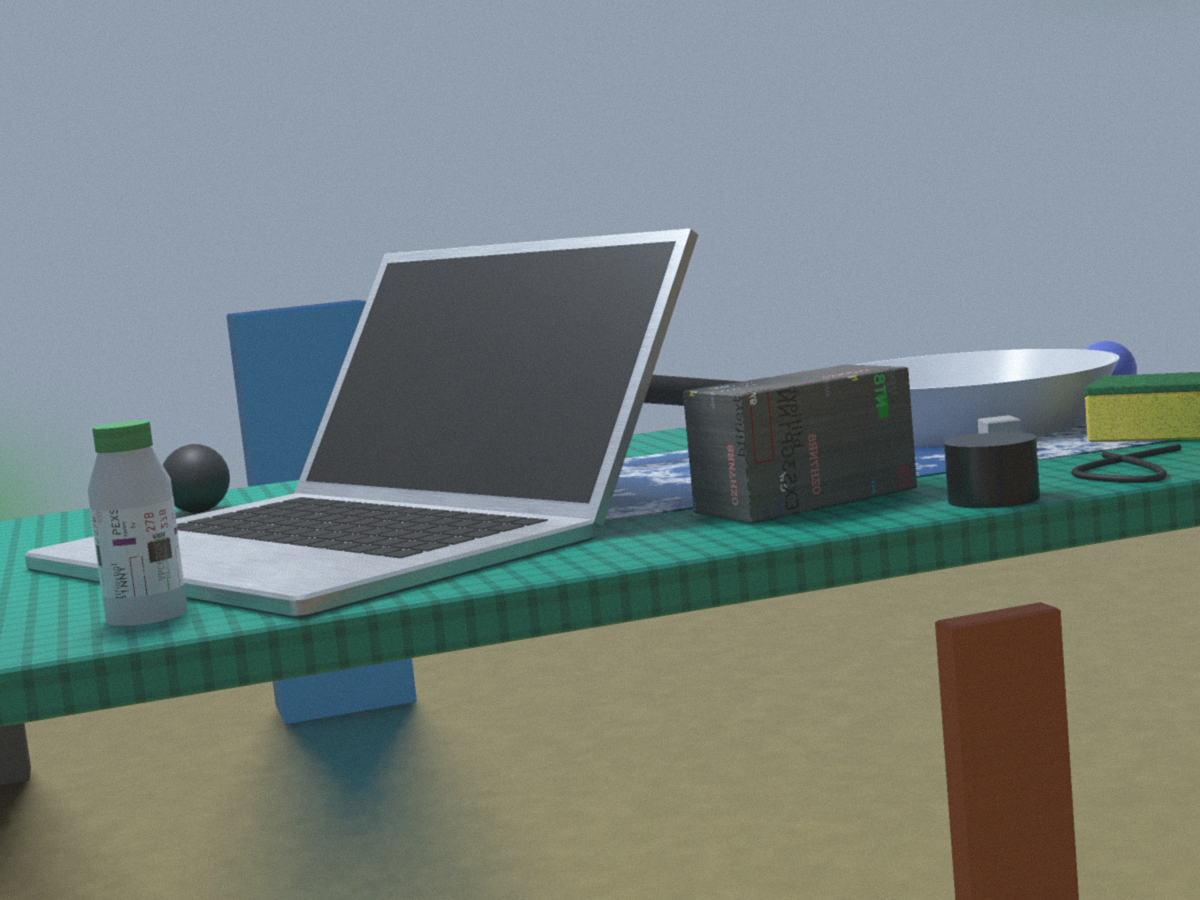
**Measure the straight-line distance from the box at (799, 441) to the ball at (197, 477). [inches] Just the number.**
19

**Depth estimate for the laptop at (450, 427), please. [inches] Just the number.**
46

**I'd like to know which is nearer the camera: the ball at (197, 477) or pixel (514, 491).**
pixel (514, 491)

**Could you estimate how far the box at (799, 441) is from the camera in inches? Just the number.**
41

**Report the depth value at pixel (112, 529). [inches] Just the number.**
36

